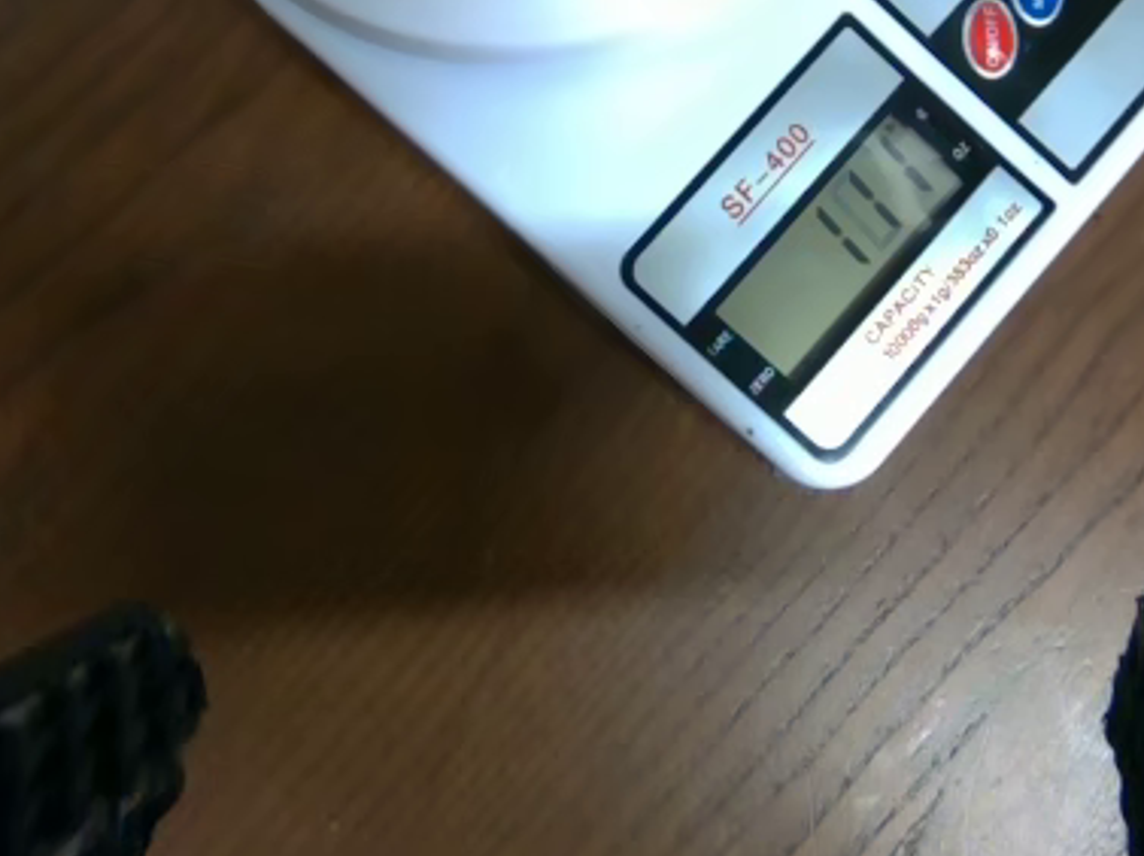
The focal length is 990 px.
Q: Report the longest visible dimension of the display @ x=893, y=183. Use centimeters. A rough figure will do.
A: 5 centimeters
